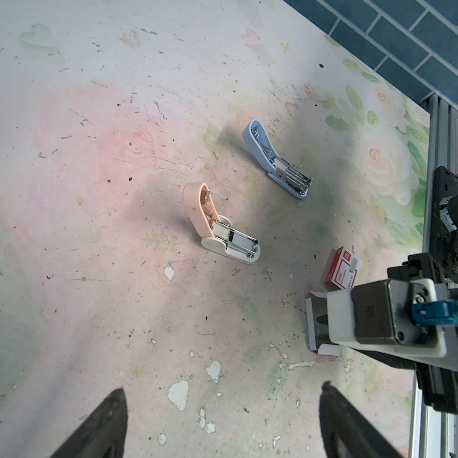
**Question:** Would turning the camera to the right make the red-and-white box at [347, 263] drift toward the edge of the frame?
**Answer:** No.

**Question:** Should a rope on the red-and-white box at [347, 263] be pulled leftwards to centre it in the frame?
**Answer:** Yes.

